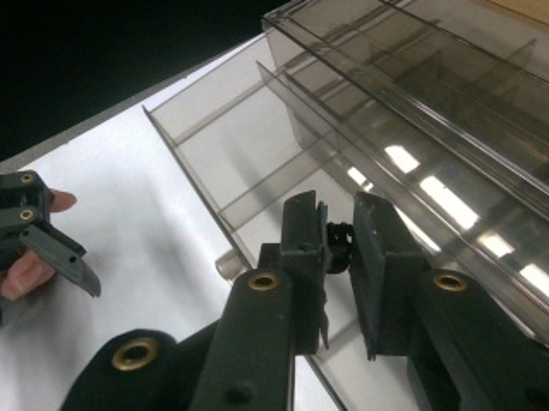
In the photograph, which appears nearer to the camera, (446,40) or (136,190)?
(446,40)

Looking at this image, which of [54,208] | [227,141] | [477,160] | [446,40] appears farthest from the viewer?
[227,141]

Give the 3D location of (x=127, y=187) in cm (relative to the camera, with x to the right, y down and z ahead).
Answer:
(-11.5, -1.4, 30.3)

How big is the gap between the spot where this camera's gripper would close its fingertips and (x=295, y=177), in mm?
64

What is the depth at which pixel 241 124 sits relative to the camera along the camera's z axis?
31.0 cm

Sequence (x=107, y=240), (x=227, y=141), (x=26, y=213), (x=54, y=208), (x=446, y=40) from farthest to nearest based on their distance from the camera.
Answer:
(x=227, y=141) > (x=107, y=240) > (x=54, y=208) > (x=26, y=213) > (x=446, y=40)

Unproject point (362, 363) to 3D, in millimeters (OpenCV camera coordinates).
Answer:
(46, 83, 191)

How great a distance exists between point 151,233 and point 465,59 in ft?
0.728

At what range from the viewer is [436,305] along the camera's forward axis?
0.205ft

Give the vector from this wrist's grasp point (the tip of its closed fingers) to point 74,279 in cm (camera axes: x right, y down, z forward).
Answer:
(-10.6, 2.7, 6.2)

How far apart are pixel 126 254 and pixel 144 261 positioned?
0.058 ft

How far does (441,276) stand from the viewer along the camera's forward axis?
7.1 centimetres

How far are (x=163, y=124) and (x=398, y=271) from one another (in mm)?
168

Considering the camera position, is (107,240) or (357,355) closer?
(357,355)

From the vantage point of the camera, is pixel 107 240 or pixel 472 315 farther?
pixel 107 240

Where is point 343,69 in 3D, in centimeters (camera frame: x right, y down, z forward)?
(3.1, -6.0, 16.1)

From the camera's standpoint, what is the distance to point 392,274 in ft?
0.237

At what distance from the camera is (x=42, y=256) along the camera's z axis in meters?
0.178

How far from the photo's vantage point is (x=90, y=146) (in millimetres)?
343

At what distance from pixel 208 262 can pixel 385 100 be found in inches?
6.11

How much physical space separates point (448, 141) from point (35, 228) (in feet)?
0.589

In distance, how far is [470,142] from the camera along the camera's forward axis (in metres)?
0.123

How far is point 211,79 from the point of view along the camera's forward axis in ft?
0.665

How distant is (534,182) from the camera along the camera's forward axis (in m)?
0.109

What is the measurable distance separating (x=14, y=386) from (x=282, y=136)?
238 millimetres

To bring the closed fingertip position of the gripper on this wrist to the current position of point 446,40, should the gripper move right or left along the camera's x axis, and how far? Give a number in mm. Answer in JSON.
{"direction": "right", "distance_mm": 62}

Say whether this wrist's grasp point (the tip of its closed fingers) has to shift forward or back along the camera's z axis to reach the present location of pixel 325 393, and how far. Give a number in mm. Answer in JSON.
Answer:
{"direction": "forward", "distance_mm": 78}
